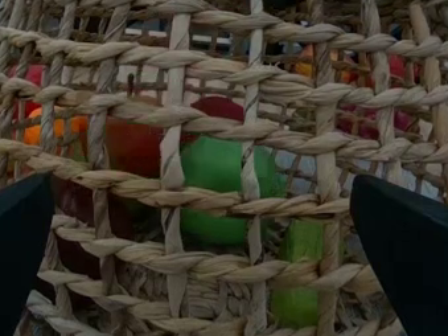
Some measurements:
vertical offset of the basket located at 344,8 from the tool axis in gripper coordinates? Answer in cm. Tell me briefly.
Go 4.3 centimeters up.
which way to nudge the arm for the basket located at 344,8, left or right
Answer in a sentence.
From the hand's current position, the basket located at 344,8 is to the right.
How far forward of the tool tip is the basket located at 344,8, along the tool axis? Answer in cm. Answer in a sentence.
Moving straight along its axis, the tool tip reaches the level of the basket located at 344,8 after 4.5 centimeters.
